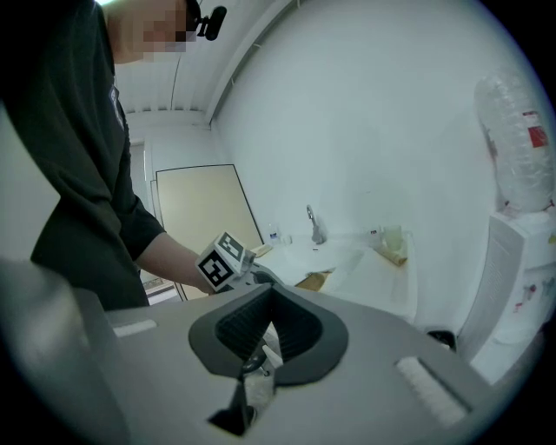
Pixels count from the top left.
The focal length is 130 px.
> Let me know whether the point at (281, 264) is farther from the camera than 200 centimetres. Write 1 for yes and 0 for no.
0
